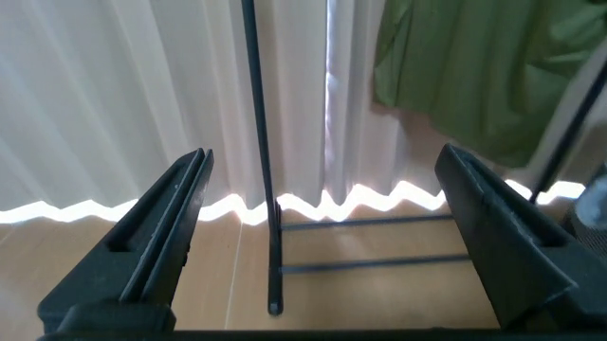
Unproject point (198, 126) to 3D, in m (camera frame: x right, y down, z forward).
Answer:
(-0.296, -0.127, 0.912)

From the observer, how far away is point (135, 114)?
886mm

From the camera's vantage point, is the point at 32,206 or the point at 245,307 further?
the point at 32,206

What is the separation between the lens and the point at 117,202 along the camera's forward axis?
1078 millimetres

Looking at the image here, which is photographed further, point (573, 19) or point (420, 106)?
point (420, 106)

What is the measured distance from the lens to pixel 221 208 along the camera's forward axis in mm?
1107

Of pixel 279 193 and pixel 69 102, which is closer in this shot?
pixel 69 102

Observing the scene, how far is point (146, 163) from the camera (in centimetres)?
98.7

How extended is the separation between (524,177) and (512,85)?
56.5 cm

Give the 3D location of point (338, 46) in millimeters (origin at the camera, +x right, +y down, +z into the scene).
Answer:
(96, -299, 751)

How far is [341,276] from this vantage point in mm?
884

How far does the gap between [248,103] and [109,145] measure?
45.4 centimetres

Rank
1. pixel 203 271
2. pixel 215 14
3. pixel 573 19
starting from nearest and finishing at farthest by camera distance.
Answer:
pixel 573 19, pixel 215 14, pixel 203 271

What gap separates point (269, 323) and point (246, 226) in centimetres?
34.8

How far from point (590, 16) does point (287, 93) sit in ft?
2.040

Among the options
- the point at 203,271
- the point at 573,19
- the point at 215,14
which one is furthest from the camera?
the point at 203,271

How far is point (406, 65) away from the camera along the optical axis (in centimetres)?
73.6

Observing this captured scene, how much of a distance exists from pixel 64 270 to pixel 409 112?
3.754 feet

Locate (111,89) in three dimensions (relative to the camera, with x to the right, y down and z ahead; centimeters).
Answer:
(-50.6, -21.6, 82.9)

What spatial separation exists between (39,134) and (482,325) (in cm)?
133.2

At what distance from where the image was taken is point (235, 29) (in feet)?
2.401

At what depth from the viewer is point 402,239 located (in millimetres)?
976

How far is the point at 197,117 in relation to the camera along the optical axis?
0.896 meters
